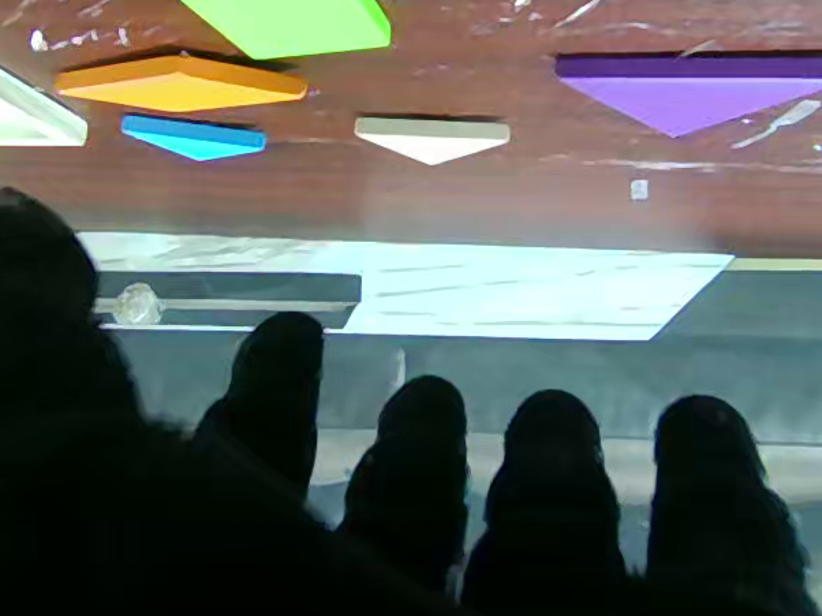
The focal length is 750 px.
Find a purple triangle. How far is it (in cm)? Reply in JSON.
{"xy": [679, 93], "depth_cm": 26.1}
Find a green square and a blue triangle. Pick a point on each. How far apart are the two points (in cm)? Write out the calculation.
Green square: at (291, 4), depth ≈ 20.8 cm
Blue triangle: at (206, 141), depth ≈ 34.2 cm
Offset in the image plane ≈ 5.5 cm
Depth offset = 34.2 − 20.8 = 13.4 cm
Total distance = √(offset in the image plane² + depth offset²) = √(5.5² + 13.4²) = 14.5 cm
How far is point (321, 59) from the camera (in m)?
0.266
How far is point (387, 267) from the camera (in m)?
0.663
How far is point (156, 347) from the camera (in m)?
0.690
